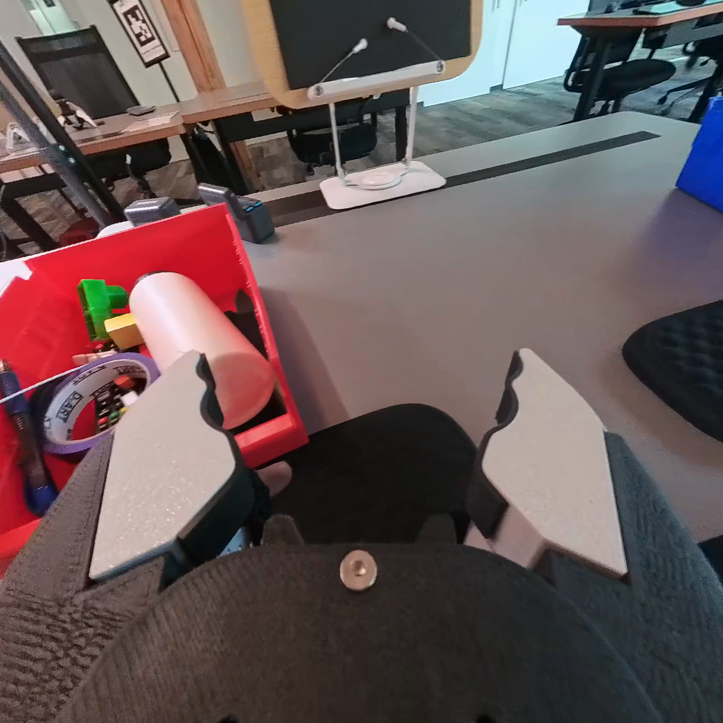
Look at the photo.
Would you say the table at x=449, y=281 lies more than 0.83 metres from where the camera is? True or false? False.
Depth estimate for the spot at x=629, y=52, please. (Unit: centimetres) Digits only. 225.3
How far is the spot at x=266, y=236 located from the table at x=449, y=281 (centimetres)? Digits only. 31.7
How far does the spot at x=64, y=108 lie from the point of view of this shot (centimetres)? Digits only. 150.8
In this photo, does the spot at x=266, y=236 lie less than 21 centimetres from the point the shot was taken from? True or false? False.
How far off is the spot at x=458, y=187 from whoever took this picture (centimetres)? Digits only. 55.2
